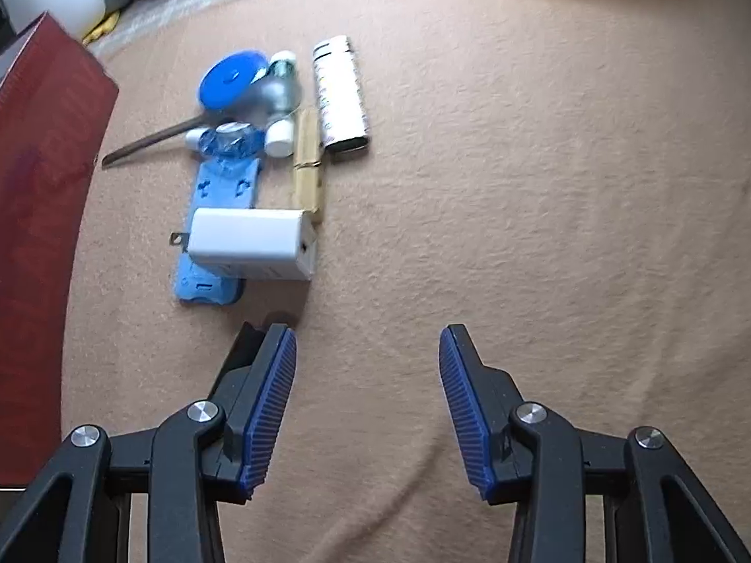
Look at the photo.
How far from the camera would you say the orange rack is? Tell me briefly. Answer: I can't tell, because I don't see any orange rack.
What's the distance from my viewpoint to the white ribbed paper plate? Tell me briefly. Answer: No white ribbed paper plate in view, so I can't say.
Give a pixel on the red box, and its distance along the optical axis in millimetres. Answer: (14, 247), 170 mm
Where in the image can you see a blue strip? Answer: (224, 185)
